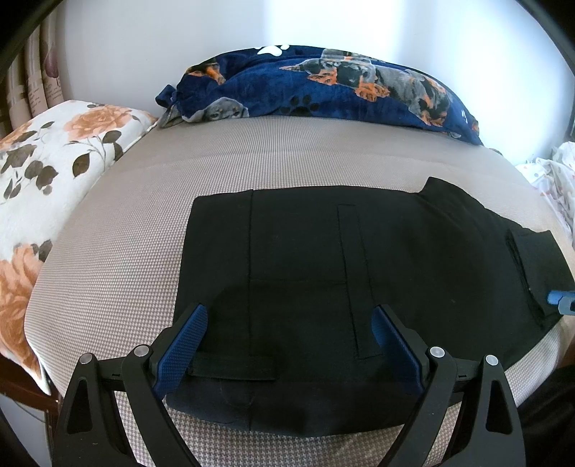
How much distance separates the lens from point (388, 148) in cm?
32.9

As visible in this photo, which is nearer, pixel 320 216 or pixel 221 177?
pixel 320 216

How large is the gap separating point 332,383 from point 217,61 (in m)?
0.591

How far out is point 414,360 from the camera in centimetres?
6.4

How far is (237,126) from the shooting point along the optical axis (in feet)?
1.206

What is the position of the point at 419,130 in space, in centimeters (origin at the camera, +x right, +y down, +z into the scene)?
(32.4, -27.9, 42.6)

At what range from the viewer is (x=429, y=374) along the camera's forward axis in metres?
0.058

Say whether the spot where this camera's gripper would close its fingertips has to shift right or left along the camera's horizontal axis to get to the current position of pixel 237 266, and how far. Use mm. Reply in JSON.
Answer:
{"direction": "left", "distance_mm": 31}

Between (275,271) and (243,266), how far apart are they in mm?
20

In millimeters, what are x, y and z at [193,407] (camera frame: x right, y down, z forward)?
(-52, 90, 88)

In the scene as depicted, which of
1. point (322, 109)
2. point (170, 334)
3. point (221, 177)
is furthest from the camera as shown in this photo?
point (322, 109)

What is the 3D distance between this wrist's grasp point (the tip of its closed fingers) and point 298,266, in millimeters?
23

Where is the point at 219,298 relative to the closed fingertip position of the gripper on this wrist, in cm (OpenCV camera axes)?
(-4.1, -0.2, -0.7)

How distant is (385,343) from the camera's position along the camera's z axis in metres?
0.090

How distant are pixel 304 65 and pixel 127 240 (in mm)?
461

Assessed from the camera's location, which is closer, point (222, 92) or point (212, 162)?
point (212, 162)

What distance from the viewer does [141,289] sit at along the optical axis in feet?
0.499

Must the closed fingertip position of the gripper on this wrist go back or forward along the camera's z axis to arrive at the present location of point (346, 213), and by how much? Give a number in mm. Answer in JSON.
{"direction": "forward", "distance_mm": 33}

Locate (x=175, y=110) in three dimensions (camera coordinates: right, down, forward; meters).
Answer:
(-0.250, -0.293, 0.379)

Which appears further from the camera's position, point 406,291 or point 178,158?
point 178,158

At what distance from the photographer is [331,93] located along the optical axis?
36.6 centimetres

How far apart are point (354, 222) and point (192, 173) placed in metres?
0.215

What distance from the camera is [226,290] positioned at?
126 mm

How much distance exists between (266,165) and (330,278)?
0.614 ft

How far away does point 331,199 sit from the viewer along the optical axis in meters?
0.168

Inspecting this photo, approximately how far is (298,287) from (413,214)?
129mm

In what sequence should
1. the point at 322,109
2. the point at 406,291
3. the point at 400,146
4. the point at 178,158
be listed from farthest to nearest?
the point at 322,109, the point at 400,146, the point at 178,158, the point at 406,291
